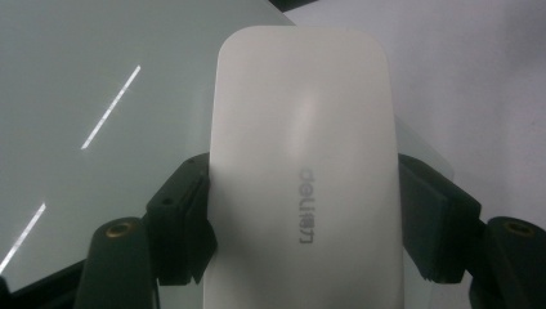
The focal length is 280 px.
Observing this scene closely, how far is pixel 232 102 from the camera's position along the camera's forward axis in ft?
0.303

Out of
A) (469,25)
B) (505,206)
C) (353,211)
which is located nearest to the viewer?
(353,211)

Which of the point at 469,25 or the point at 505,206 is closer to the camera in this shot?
the point at 505,206

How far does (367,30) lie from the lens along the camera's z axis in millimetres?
349

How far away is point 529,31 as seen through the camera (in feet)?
0.739

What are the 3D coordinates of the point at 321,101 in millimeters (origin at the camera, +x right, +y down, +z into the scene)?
(16, -18, 91)

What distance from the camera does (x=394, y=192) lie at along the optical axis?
8.6cm

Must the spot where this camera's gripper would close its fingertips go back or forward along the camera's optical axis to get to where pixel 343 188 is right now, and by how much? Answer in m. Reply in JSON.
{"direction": "back", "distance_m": 0.030}

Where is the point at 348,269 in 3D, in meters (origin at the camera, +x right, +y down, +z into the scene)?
(0.022, 0.033, 0.081)

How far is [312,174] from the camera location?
8.5cm

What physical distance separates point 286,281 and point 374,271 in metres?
0.026

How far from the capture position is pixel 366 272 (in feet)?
0.266

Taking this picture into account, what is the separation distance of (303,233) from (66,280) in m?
0.058

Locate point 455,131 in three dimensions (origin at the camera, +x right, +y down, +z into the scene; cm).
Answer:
(14.2, -1.8, 21.6)

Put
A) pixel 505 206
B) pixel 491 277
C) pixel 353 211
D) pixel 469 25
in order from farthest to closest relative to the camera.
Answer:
pixel 469 25, pixel 505 206, pixel 353 211, pixel 491 277

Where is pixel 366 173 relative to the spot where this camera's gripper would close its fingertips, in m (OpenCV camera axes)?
(0.019, -0.002, -0.028)

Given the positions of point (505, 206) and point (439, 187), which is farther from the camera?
point (505, 206)

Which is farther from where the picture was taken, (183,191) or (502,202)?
(502,202)

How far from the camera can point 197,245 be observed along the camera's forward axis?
0.074 metres

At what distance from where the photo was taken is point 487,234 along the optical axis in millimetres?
63

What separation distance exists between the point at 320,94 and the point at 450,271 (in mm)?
61

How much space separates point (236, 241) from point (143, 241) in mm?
29

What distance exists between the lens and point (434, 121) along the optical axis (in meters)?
0.231

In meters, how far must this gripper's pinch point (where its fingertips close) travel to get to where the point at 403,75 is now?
0.220

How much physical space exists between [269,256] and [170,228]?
31mm

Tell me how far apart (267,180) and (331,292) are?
0.122 ft

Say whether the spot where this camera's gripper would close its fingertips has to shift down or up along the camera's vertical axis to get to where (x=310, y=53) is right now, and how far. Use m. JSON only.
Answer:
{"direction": "up", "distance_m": 0.042}
